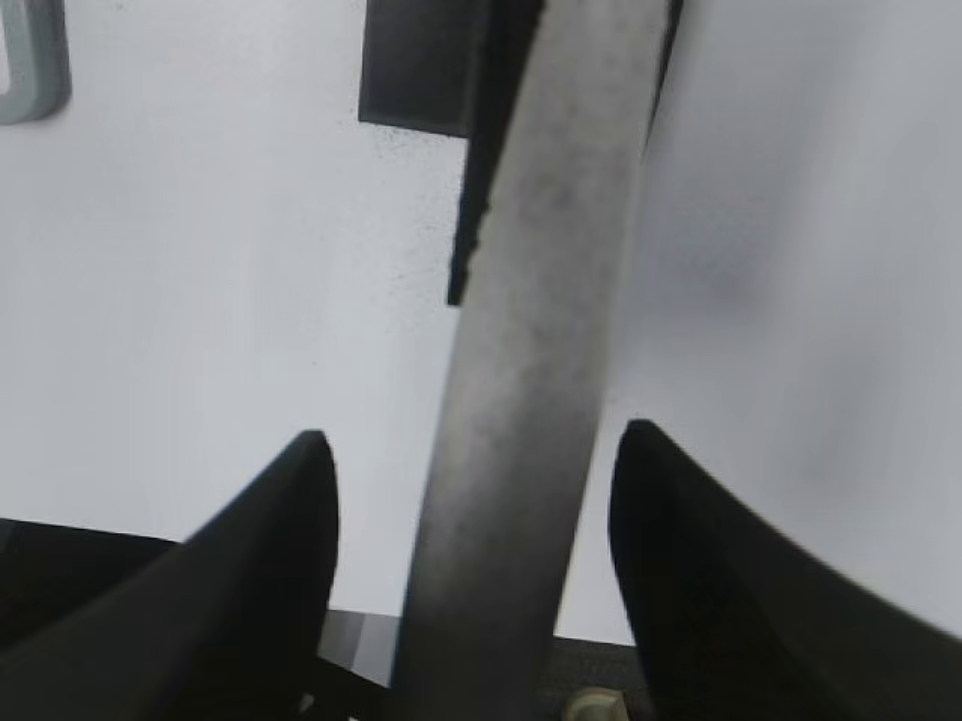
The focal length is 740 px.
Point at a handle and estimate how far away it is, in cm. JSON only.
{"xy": [526, 377], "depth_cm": 7.4}
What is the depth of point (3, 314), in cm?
22.9
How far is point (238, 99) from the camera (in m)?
0.200
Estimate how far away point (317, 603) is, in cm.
10.7
